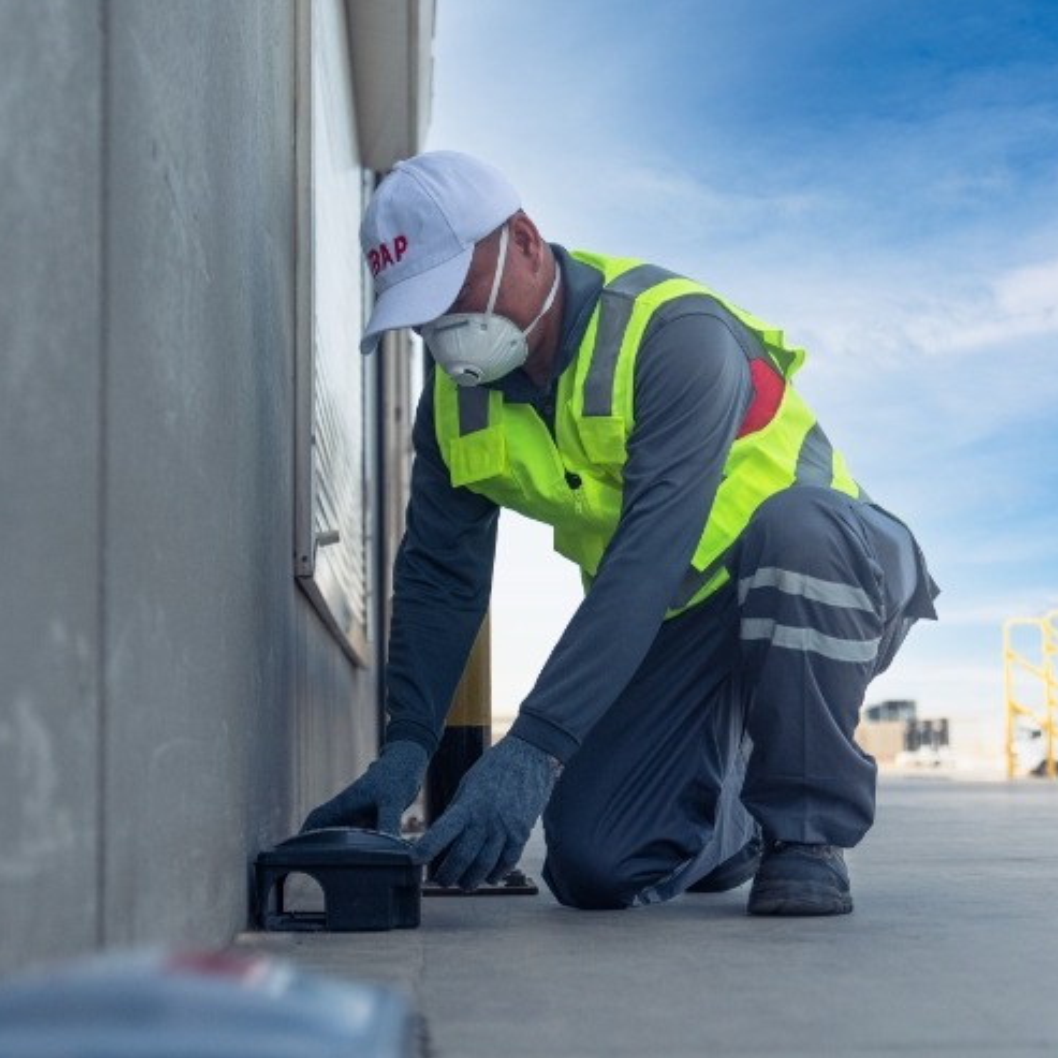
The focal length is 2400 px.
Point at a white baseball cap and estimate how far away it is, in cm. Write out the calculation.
Position in the image: (428, 234)
Edge pixels: (363, 353), (471, 159)
Apparent size = √((471 − 363)² + (353 − 159)²) = 222 px
True size ≈ 25.2 cm
Distance from the camera = focal length × true size ÷ apparent size = 2400 × 25.2 ÷ 222 = 272.4 cm
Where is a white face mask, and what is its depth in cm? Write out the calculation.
Position in the image: (483, 335)
Edge pixels: (447, 372), (554, 260)
Apparent size = √((554 − 447)² + (372 − 260)²) = 155 px
True size ≈ 18.1 cm
Distance from the camera = focal length × true size ÷ apparent size = 2400 × 18.1 ÷ 155 = 280.3 cm
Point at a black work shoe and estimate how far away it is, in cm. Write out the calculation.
Position in the image: (801, 883)
Edge pixels: (754, 885), (850, 880)
Apparent size = √((850 − 754)² + (885 − 880)²) = 96 px
True size ≈ 11.2 cm
Distance from the camera = focal length × true size ÷ apparent size = 2400 × 11.2 ÷ 96 = 280.0 cm
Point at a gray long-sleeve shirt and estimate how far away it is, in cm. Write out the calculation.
Position in the image: (632, 561)
Edge pixels: (417, 741), (726, 316)
Apparent size = √((726 − 417)² + (741 − 316)²) = 525 px
True size ≈ 60.5 cm
Distance from the camera = focal length × true size ÷ apparent size = 2400 × 60.5 ÷ 525 = 276.6 cm
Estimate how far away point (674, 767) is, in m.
3.085
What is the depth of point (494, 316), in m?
2.786
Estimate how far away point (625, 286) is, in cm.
286.9
